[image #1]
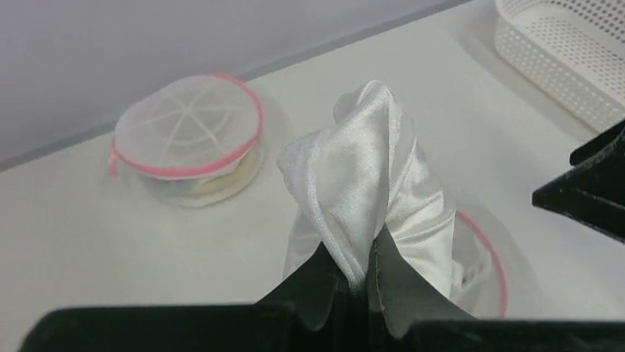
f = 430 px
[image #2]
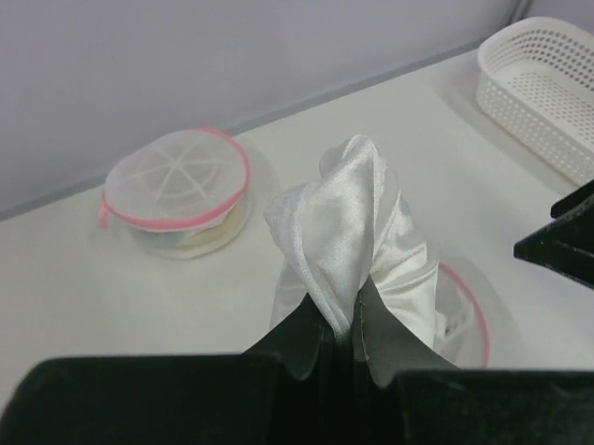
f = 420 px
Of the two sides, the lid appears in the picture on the left.
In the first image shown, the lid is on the left.
